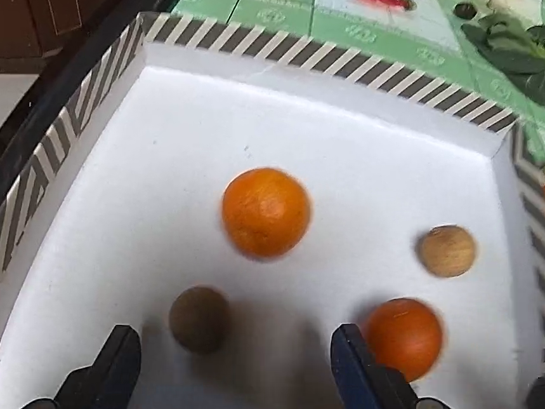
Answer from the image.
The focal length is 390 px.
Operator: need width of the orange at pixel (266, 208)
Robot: 3.2 cm
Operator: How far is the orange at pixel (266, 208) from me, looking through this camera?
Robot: 13.6 cm
